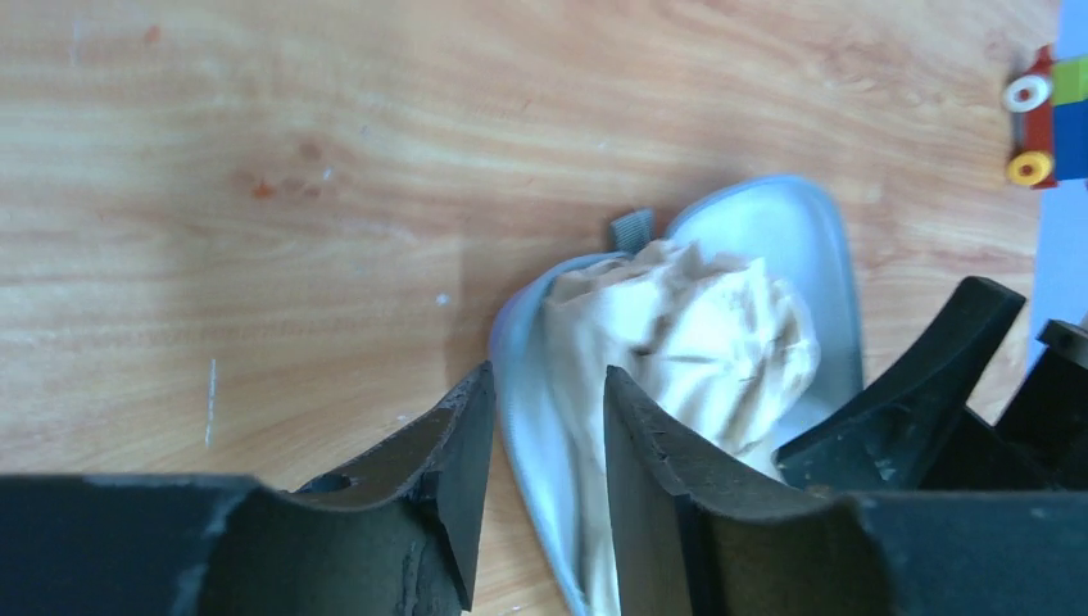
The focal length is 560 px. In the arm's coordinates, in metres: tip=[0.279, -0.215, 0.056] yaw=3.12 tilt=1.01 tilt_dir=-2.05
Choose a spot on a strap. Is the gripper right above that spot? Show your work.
Strap: pixel (633, 227)
Going straight down, the gripper lands at: (468, 360)
Offset right in the picture ≈ 0.071 m
Offset up in the picture ≈ 0.050 m
Picture right, in the arm's axes = (cos(yaw), sin(yaw)) = (cos(3.12), sin(3.12)) = (-1.000, 0.022)
Picture up, in the arm's axes = (-sin(yaw), cos(yaw)) = (-0.022, -1.000)
Move = offset right × picture right + offset up × picture up = 0.071 × (-1.000, 0.022) + 0.050 × (-0.022, -1.000) = (-0.072, -0.048) m
New position = tip + move = (0.279, -0.215) + (-0.072, -0.048) = (0.207, -0.263) m
Length of the move = √((-0.072)² + (-0.048)²) = 0.087 m
Lined up (within 0.02 m)? 0.087 ≥ 0.02, so no
